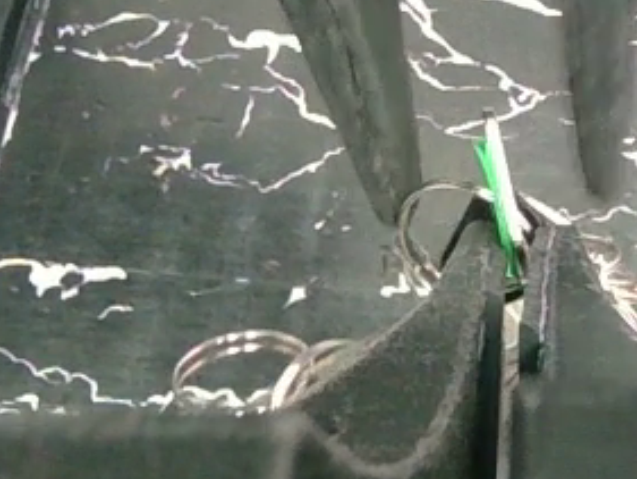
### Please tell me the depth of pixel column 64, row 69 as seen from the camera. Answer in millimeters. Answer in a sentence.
Its depth is about 361 mm.

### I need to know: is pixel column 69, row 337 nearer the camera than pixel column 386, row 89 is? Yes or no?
no

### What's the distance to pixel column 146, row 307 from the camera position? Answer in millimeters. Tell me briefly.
327 mm or so.

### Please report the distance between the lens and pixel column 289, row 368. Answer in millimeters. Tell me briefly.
Approximately 320 mm.

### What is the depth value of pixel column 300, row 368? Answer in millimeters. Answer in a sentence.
The camera is 320 mm from pixel column 300, row 368.

